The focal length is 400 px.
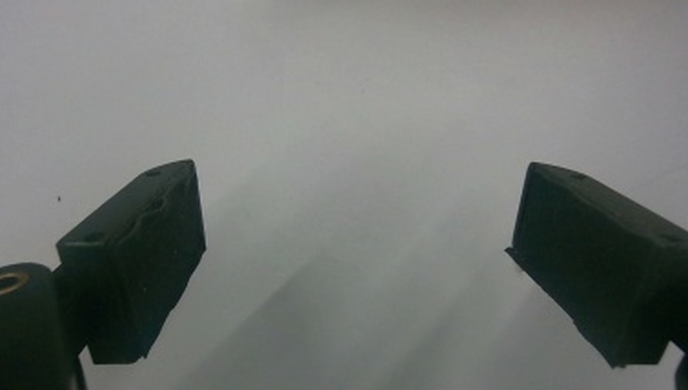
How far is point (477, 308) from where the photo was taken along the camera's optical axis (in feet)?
0.41

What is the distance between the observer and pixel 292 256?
0.14m

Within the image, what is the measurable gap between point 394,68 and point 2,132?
171 mm

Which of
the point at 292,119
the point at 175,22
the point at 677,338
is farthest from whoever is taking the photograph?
the point at 175,22

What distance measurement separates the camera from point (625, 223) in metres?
0.07

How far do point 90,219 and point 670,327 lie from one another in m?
0.10

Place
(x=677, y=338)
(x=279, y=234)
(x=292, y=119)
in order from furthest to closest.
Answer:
(x=292, y=119), (x=279, y=234), (x=677, y=338)

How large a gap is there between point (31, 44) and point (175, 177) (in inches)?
6.66

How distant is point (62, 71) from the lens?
180 mm

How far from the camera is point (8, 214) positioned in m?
0.14

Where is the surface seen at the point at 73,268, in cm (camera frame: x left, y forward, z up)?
(4.5, 6.4, -1.2)

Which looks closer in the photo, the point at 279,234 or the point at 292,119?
the point at 279,234

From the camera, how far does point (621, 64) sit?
18.3 cm

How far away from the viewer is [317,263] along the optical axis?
0.13 metres

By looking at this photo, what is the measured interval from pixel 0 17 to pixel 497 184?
0.848 ft

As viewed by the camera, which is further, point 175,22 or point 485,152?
point 175,22

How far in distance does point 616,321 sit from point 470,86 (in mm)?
125

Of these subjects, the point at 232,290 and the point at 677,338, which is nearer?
the point at 677,338

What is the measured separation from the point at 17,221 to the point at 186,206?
0.323ft

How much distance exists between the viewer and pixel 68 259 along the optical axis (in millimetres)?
64

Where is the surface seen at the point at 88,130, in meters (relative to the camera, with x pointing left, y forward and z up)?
(0.108, 0.163, 0.027)

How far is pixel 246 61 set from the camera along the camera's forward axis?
18.3 centimetres

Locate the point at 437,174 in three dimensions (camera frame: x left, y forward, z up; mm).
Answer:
(-36, 152, 8)
